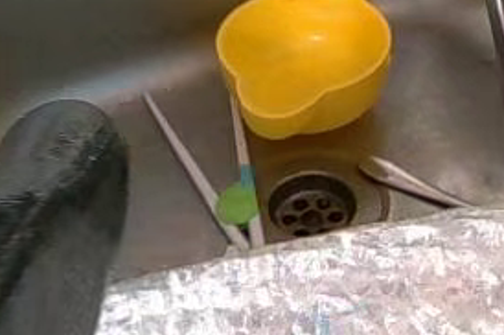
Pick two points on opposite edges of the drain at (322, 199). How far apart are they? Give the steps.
True size: about 5.1 cm
Endpoints: (270, 213), (354, 192)
Size in pixels = sqrt((354 - 270)^2 + (213 - 192)^2) = 87 px
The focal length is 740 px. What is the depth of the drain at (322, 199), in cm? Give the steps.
Distance = focal length * true size / size in pixels = 740 * 5.1 / 87 = 43.4 cm
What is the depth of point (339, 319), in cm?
13.1
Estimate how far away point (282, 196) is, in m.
0.434
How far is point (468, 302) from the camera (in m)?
0.133
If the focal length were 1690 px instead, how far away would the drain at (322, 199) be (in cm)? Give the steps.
Distance = focal length * true size / size in pixels = 1690 * 5.1 / 87 = 99.1 cm
